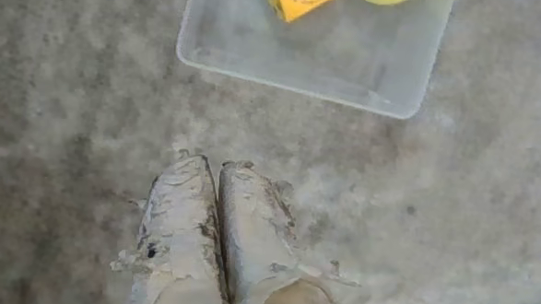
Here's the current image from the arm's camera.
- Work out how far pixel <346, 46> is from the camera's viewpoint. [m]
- about 0.523 m
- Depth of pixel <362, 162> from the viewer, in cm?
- about 53.9 cm
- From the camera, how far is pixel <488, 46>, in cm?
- about 54.0 cm
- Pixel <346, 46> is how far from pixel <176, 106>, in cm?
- about 15.1 cm
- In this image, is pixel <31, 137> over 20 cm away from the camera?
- yes
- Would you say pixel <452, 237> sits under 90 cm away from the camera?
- yes
